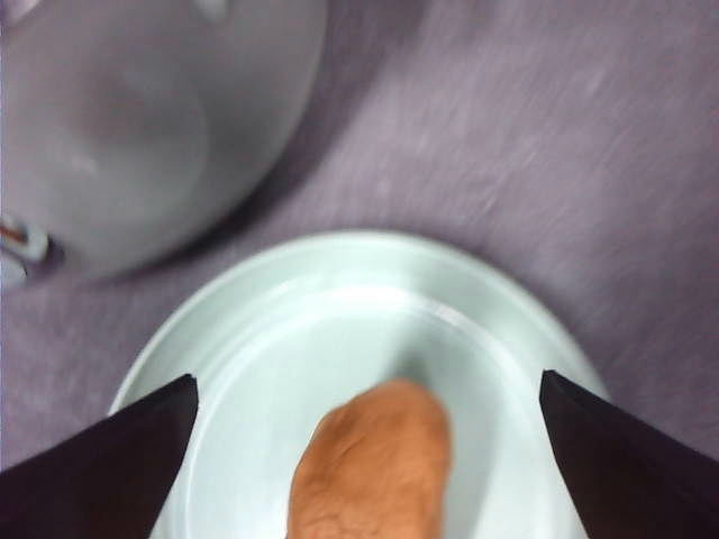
Prompt: Of the point at column 288, row 61 and the potato, which is a longer way from the camera?
Response: the point at column 288, row 61

Prompt: At which pixel can you see a plate, and how far away, in m?
Response: column 338, row 327, 0.22 m

Prompt: Can you measure the point at column 138, row 414 to the point at column 119, row 343? Use m. No need to be exact.
Response: approximately 0.16 m

